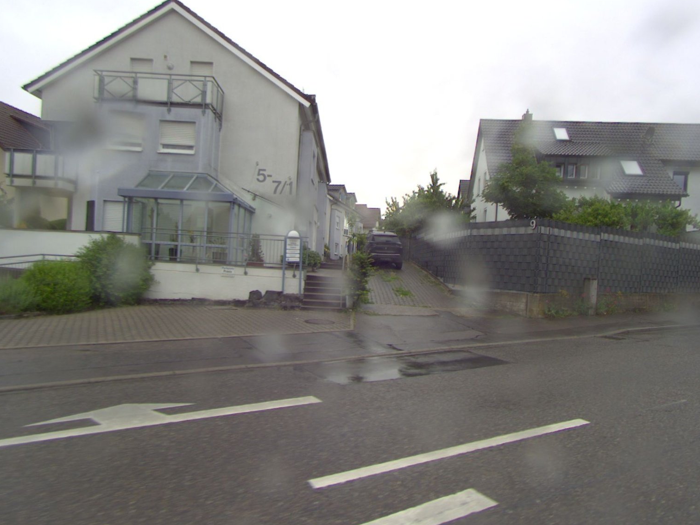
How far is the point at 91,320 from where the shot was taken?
30.6 feet

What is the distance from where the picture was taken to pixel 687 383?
21.1ft

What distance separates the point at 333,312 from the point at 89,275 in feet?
22.3

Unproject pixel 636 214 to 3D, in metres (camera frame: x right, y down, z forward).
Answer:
(15.53, -2.50, 25.35)

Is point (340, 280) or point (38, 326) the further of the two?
point (340, 280)

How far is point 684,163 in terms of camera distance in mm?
28962

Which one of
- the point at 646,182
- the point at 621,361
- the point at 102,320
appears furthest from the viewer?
the point at 646,182

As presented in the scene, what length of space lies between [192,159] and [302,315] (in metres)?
8.26

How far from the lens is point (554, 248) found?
13557 millimetres

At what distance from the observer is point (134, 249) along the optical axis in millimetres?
13449

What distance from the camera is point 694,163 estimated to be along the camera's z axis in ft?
94.8

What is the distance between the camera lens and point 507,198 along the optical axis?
588 inches

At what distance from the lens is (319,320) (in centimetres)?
1077

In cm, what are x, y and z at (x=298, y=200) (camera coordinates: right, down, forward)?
(-210, -240, 1854)

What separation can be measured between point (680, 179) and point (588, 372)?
2921 cm

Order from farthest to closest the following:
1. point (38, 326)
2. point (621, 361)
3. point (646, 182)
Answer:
1. point (646, 182)
2. point (38, 326)
3. point (621, 361)

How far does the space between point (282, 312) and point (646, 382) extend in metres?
7.70

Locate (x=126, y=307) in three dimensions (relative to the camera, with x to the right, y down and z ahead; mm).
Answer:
(-5822, 1122, 11646)

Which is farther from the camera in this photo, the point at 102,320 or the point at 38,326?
the point at 102,320

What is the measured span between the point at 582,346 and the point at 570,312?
187 inches

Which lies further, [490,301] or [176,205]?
[176,205]

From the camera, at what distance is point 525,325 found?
11.6 m

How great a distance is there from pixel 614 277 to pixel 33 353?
15.9 metres
